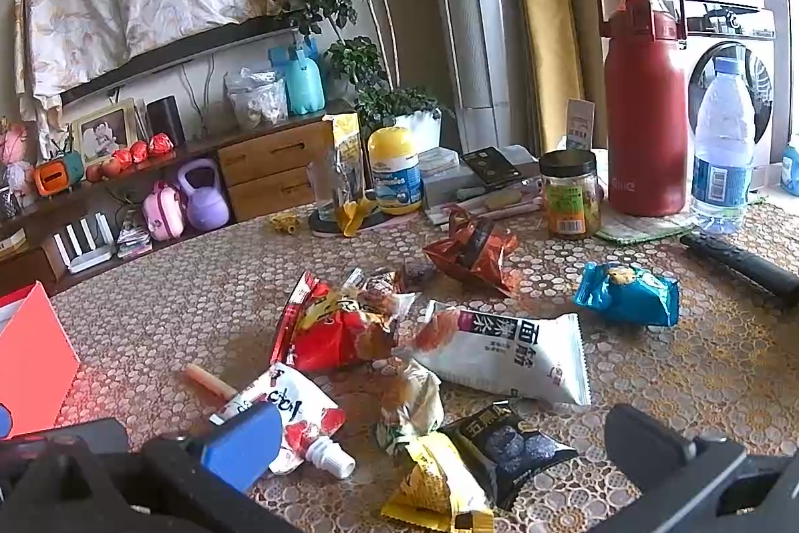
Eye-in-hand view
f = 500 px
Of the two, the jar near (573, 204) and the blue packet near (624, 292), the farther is the jar.
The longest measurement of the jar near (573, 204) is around 9.7 centimetres.
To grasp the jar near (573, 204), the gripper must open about 5.7 centimetres.
